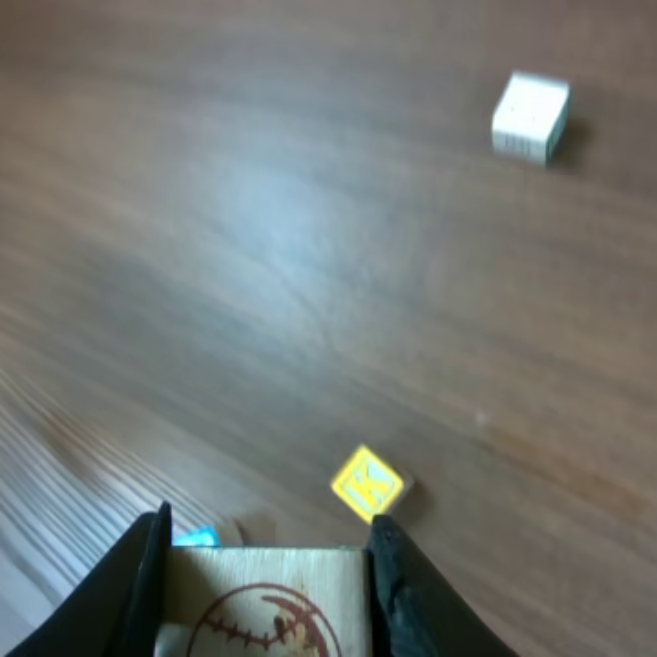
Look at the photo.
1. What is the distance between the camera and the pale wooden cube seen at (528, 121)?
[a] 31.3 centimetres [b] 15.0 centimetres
[a]
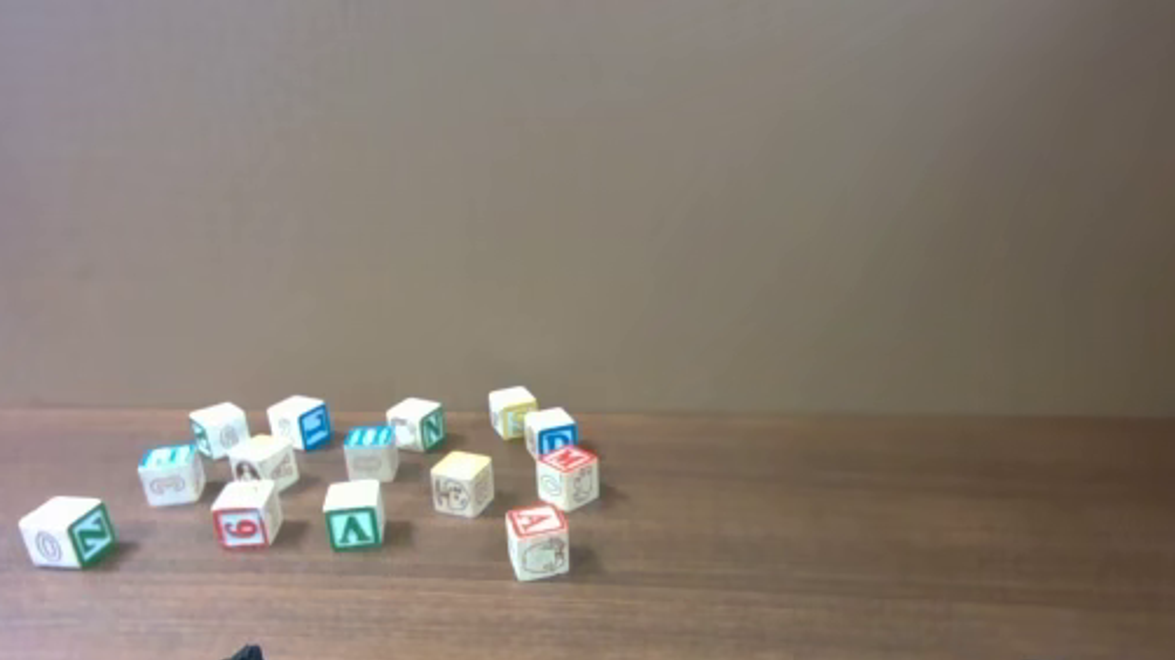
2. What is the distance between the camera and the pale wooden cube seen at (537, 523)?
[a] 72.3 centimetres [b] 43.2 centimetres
[b]
